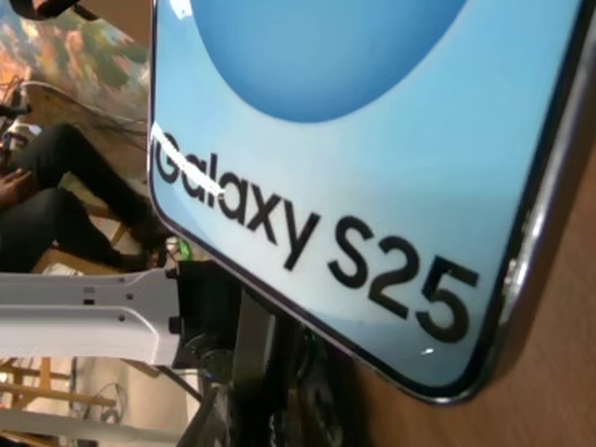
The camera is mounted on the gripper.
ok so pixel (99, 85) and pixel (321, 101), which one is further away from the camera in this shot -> pixel (99, 85)
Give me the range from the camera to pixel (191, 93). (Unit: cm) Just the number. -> 8.0
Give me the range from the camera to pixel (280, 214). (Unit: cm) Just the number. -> 6.8
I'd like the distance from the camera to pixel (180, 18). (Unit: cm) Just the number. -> 7.9
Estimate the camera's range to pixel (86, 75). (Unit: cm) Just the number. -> 247.8
